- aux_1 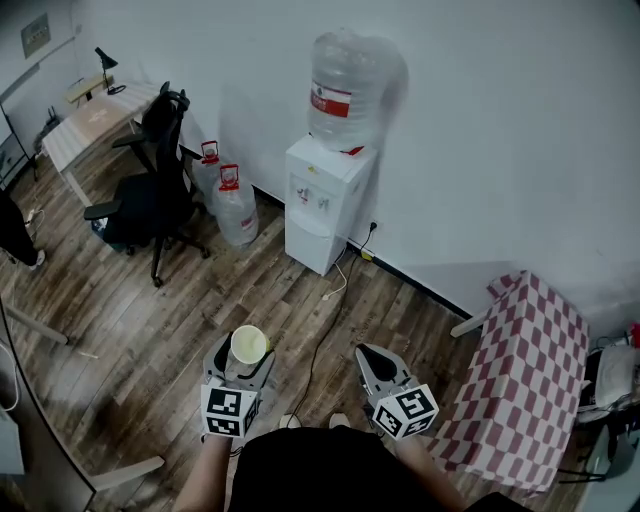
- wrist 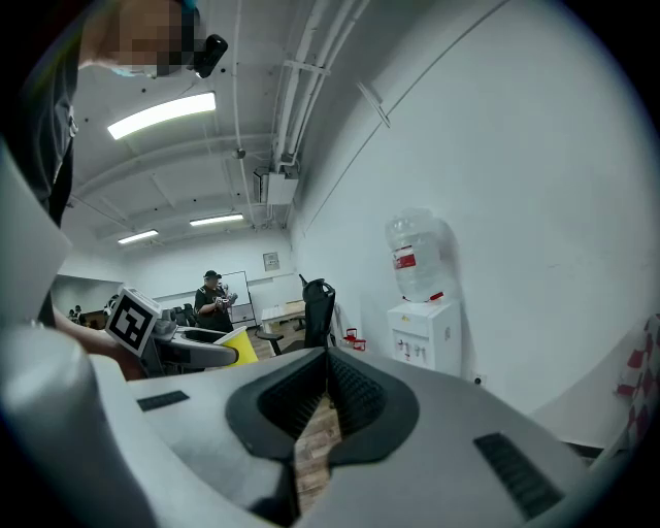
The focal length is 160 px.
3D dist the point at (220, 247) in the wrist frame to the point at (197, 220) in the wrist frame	1.15 m
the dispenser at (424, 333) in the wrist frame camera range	0.61 m
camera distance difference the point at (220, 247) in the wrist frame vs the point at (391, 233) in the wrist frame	2.58 m
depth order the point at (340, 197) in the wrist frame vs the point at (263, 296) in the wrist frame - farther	The point at (263, 296) in the wrist frame
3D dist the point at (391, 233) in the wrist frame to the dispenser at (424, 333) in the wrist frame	0.51 m
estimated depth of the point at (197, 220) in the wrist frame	2.30 m
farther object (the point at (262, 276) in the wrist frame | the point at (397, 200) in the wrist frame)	The point at (262, 276) in the wrist frame
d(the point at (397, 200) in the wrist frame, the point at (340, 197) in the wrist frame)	0.77 m
